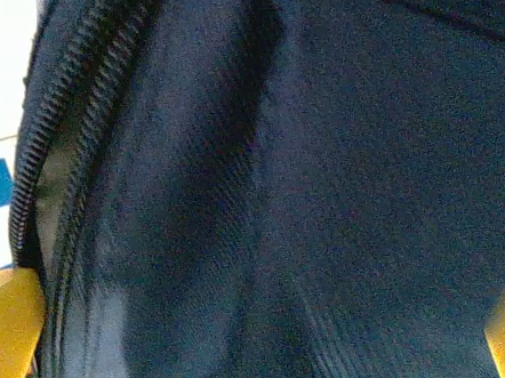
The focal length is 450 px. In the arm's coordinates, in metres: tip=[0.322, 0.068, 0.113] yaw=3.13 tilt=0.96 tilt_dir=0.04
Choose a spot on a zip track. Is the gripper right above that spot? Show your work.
Zip track: at (93, 129)
Going straight down, the gripper lands at: (263, 292)
Gap right in the image ≈ -0.027 m
Gap up in the image ≈ 0.033 m
Image right, in the arm's axes = (cos(yaw), sin(yaw)) = (cos(3.13), sin(3.13)) = (-1.000, 0.012)
Image up, in the arm's axes = (-sin(yaw), cos(yaw)) = (-0.012, -1.000)
Move = gap right * image right + gap up * image up = -0.027 * (-1.000, 0.012) + 0.033 * (-0.012, -1.000) = (0.027, -0.033) m
Target = tip + move = (0.322, 0.068) + (0.027, -0.033) = (0.349, 0.035) m
Length of the move = sqrt(0.027^2 + (-0.033)^2) = 0.043 m
Lined up (within 0.02 m)? 0.043 >= 0.02, so no
